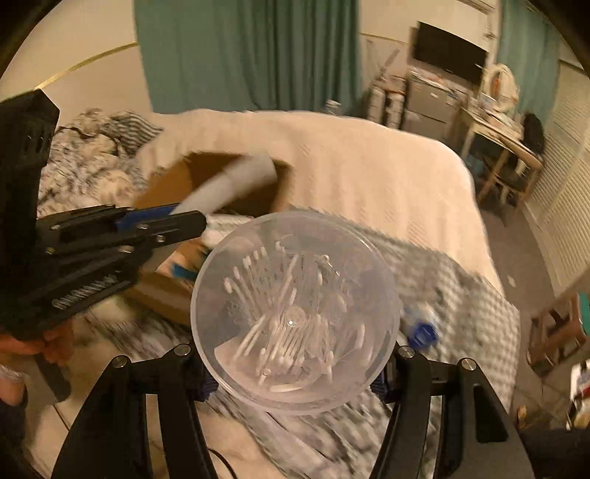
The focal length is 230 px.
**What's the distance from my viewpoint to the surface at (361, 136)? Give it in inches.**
About 23.1 in.

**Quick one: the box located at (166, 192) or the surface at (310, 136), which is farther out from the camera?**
The surface at (310, 136).

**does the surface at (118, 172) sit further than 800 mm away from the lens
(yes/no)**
No.

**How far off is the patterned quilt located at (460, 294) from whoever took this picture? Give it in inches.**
About 13.5 in.

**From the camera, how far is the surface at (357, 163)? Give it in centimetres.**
About 54.0 cm.

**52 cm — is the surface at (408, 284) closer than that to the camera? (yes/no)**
Yes.

